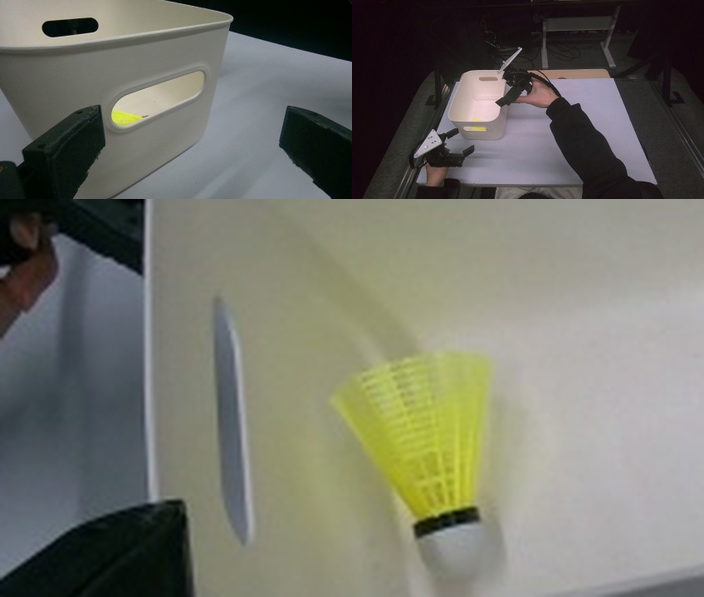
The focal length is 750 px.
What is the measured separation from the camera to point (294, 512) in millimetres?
252

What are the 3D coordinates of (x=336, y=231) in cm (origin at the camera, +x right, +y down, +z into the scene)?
(-0.4, -6.2, 29.7)

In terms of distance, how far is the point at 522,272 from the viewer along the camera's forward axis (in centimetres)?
32.7

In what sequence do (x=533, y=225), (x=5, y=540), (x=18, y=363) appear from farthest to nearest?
(x=18, y=363) > (x=5, y=540) > (x=533, y=225)

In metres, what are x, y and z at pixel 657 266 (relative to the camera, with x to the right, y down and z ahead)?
(0.139, -0.061, 0.331)

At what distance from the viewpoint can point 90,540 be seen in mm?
81

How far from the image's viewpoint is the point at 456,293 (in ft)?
1.09

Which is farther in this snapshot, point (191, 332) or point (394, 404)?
point (394, 404)

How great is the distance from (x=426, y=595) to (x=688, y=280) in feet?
0.62

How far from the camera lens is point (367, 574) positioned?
0.29 m

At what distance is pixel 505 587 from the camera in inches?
11.26

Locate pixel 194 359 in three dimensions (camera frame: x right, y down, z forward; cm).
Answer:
(-4.0, -1.0, 21.2)

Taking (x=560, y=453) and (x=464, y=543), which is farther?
(x=560, y=453)

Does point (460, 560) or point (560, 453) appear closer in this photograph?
point (460, 560)

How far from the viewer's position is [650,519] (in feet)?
0.94

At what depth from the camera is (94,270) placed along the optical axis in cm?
41.8

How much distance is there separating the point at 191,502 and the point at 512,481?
0.17 meters

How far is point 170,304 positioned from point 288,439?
74 mm

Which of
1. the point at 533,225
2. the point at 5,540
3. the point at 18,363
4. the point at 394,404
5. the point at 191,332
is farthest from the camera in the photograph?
the point at 18,363

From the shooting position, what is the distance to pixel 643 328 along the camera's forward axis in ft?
1.10

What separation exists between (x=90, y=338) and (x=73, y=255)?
0.186 feet

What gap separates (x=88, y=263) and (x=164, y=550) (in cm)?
36.6

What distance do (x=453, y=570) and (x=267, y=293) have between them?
4.87 inches
